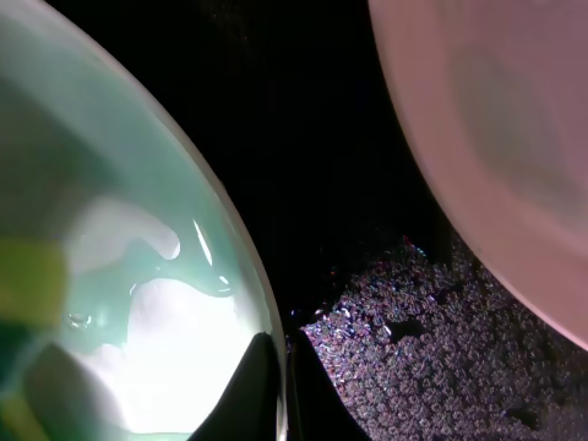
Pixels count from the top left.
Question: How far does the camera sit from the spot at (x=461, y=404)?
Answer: The spot at (x=461, y=404) has a depth from the camera of 0.113 m.

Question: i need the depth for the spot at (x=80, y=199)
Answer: Along the camera's viewing axis, the spot at (x=80, y=199) is 0.093 m out.

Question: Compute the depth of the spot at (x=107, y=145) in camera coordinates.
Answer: The depth at the spot at (x=107, y=145) is 0.087 m.

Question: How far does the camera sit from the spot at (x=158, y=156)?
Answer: The spot at (x=158, y=156) appears at a camera distance of 0.087 m.

